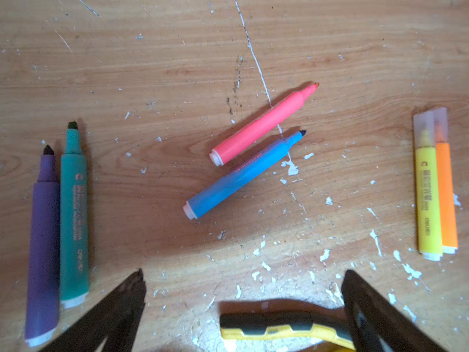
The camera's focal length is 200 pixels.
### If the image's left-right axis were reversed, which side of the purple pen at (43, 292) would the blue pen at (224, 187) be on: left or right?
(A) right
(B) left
B

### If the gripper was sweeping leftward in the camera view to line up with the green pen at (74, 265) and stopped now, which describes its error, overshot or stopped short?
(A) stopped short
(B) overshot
A

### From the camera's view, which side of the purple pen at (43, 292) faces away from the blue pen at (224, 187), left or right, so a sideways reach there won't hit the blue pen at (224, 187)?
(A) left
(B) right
A

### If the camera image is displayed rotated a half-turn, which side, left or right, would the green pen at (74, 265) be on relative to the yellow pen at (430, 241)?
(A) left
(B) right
B

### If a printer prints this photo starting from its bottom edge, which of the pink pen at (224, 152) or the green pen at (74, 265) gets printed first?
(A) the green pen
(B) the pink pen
A

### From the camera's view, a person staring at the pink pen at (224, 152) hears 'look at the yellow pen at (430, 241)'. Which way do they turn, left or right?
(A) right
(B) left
A

